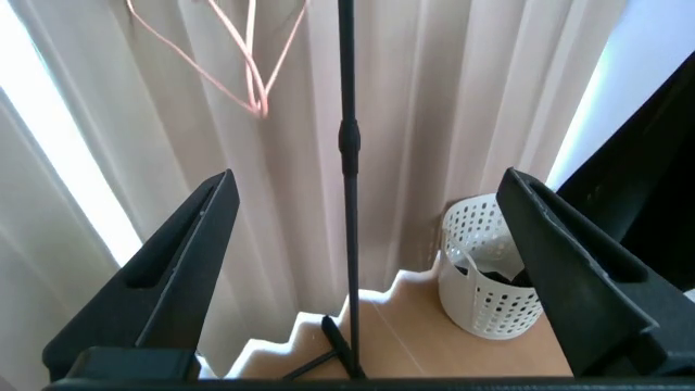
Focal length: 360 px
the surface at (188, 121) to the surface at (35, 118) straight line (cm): 20.6
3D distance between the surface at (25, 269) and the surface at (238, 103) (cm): 49.0
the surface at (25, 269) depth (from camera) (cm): 64.0
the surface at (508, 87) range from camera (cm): 99.3
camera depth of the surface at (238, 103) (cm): 65.4
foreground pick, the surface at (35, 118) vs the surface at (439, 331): surface at (35, 118)
